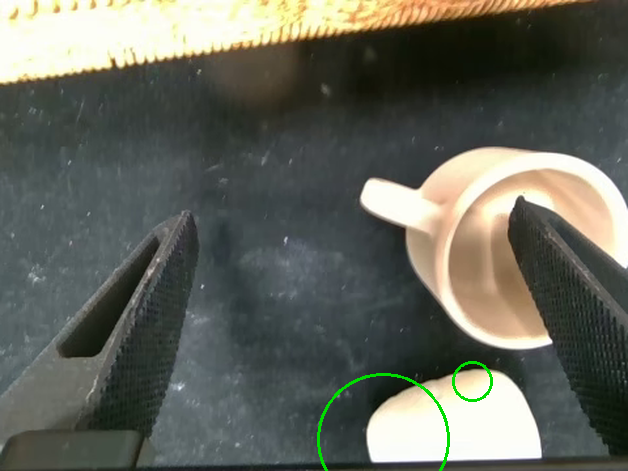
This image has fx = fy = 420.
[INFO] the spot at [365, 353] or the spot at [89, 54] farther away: spot at [365, 353]
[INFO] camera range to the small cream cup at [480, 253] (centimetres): 13.8
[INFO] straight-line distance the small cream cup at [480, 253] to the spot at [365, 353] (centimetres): 5.6
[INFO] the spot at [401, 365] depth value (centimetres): 16.0
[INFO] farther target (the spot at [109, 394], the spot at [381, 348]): spot at [381, 348]
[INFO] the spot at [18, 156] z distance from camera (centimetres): 13.5
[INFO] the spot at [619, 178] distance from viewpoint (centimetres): 14.7
